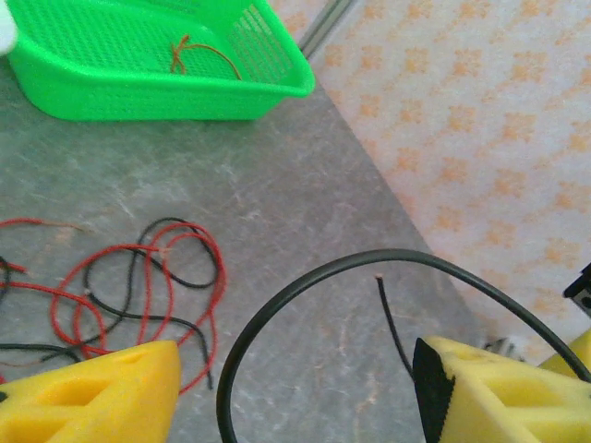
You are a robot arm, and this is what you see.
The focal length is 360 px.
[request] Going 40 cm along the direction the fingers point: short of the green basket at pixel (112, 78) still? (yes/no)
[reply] No.
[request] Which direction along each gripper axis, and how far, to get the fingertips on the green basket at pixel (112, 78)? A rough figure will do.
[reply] Left: 15 cm, up: 5 cm, forward: 24 cm.
